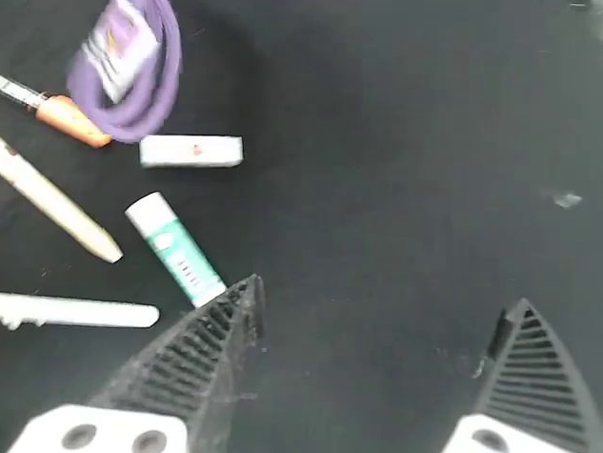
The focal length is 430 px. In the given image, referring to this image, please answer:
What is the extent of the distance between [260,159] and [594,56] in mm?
329

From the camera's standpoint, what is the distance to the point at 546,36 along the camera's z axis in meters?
0.382

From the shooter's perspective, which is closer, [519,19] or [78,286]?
[78,286]

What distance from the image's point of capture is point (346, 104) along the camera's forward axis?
0.321 meters

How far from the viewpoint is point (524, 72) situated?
14.57 inches

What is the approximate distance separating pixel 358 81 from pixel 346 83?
0.034ft

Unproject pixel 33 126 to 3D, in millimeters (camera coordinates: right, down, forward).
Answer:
(-164, -61, 263)

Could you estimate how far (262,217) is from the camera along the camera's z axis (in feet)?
0.963

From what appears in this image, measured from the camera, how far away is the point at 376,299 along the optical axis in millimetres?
308

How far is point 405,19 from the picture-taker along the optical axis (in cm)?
34.4

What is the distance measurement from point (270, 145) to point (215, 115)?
1.64 inches

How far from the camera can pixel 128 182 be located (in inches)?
10.73

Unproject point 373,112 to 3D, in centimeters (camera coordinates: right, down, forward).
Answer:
(5.5, -8.6, 32.7)

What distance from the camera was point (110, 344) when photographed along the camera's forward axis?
0.259 m

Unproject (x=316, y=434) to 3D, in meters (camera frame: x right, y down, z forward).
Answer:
(0.010, 0.137, 0.287)

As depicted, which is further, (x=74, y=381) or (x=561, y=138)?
(x=561, y=138)

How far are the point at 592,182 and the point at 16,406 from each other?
455 millimetres

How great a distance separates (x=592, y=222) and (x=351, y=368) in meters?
0.245

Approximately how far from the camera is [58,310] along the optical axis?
255 mm

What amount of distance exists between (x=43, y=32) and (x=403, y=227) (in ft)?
0.894
